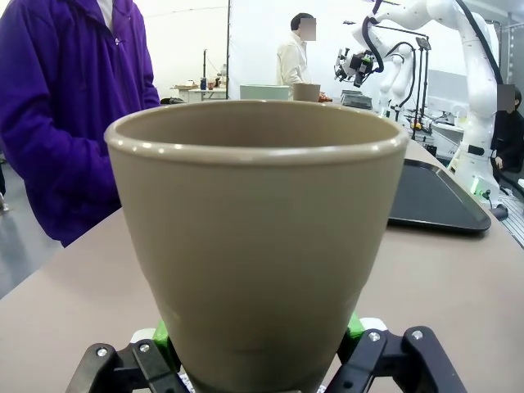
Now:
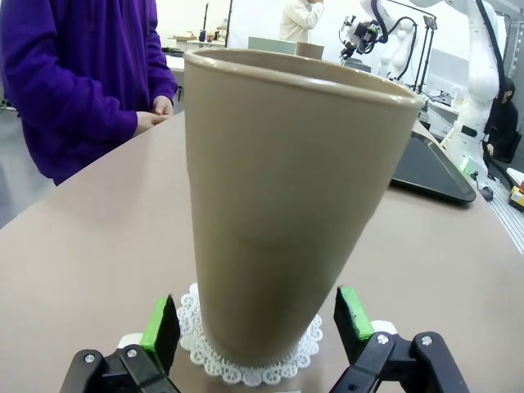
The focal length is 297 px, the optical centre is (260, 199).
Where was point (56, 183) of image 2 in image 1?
[64, 245]
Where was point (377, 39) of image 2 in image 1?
[373, 69]
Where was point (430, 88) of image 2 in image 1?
[432, 110]
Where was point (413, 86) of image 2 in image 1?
[415, 110]
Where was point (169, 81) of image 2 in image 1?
hidden
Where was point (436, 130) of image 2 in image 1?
[443, 151]
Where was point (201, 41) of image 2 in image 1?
[203, 89]
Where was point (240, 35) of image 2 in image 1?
[239, 80]
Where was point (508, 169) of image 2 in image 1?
[519, 181]
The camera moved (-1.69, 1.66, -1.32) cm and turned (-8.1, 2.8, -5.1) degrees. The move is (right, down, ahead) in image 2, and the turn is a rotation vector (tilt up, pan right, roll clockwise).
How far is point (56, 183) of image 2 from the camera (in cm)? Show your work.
Same point in image 1: (64, 245)
Lens distortion: too large to triangulate
Estimated depth: about 55.4 cm
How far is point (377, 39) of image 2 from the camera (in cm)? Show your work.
Same point in image 1: (373, 69)
Lens distortion: too large to triangulate
Estimated depth: about 97.4 cm
